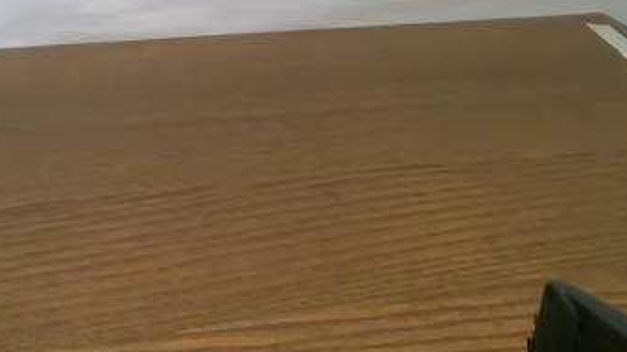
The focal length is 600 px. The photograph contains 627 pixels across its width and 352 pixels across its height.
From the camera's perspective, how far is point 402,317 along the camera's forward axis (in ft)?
1.087

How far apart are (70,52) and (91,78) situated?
0.063m

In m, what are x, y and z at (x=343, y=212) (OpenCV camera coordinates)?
(0.019, 0.023, 0.400)

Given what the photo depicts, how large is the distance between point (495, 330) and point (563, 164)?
0.187 metres

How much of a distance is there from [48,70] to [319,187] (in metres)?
0.292

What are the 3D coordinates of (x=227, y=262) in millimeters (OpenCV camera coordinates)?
(-51, 50, 353)

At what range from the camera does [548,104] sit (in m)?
0.548

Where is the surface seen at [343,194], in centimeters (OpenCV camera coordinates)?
(1.9, 1.2, 41.6)

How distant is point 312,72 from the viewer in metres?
0.565

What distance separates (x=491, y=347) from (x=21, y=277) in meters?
0.255

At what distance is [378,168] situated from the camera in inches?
17.51

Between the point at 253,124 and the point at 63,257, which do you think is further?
the point at 253,124

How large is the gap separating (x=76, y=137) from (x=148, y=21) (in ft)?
0.637

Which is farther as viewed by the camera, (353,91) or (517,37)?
(517,37)

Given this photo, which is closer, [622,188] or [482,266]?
[482,266]

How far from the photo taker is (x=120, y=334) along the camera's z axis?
0.304 m

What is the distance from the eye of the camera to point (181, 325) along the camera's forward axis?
1.026 ft

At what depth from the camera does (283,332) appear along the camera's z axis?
316mm

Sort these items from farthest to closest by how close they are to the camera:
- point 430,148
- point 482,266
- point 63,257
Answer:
point 430,148 → point 482,266 → point 63,257

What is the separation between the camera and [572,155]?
0.480 meters

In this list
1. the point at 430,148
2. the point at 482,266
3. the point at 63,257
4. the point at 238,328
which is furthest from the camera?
the point at 430,148

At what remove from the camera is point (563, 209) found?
1.390 ft

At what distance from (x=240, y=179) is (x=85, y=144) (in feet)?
0.409
